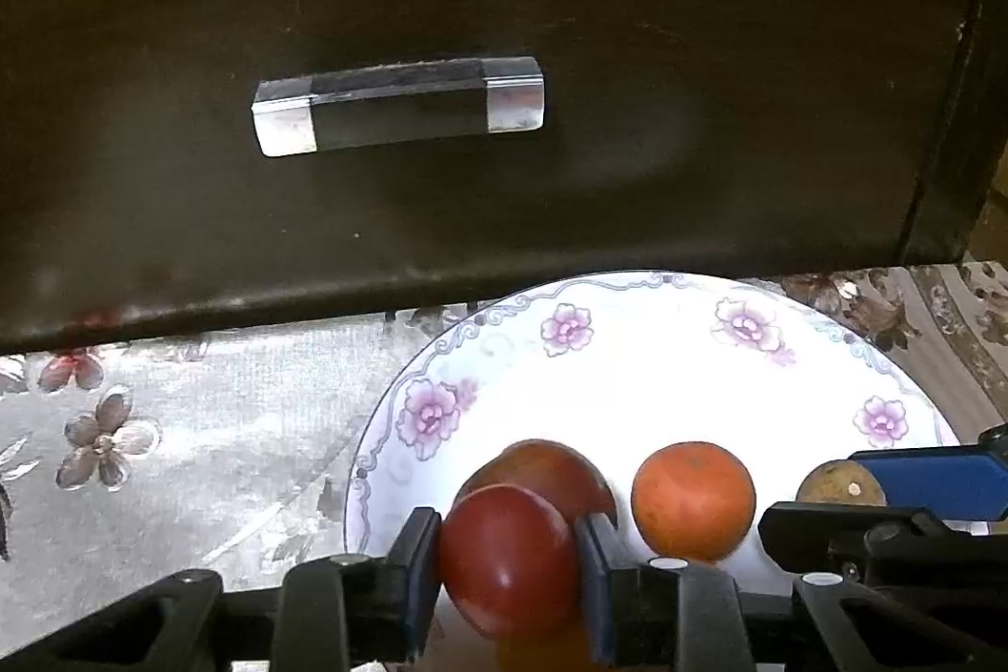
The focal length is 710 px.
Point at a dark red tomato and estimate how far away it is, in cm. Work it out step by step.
Position in the image: (509, 567)
Edge pixels: (503, 484), (513, 635)
Size in the image = sqrt((513 - 503)^2 + (635 - 484)^2) = 151 px
Actual size ≈ 3.0 cm
Distance from the camera = focal length * actual size / size in the image = 710 * 3.0 / 151 = 14.1 cm
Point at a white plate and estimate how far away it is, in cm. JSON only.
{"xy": [610, 365], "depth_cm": 24.5}
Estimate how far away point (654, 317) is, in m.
0.246
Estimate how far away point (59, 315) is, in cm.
25.1
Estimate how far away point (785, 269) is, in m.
0.299
